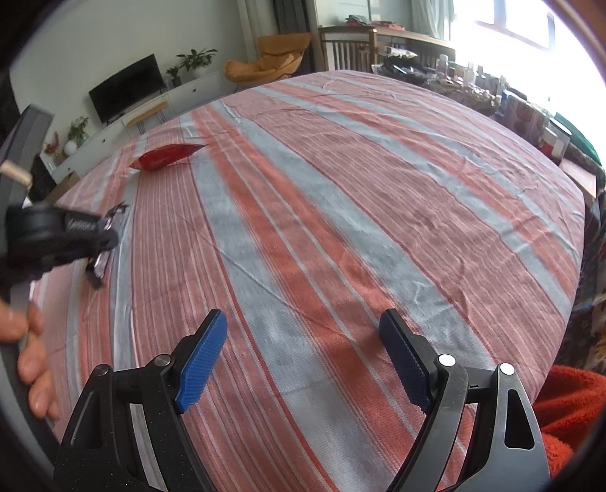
Of the two, the point at column 283, row 282 and the point at column 375, row 375, the one nearest the camera is the point at column 375, row 375.
For the point at column 163, row 150 versus the point at column 224, row 289, closer to the camera is the point at column 224, row 289.
The image puts the point at column 306, row 92 at a depth of 392 mm.
distance from the point at column 248, row 142 to the point at column 306, row 92 is roughly 231 mm
Looking through the camera, the point at column 313, row 140 is about 249 mm away.
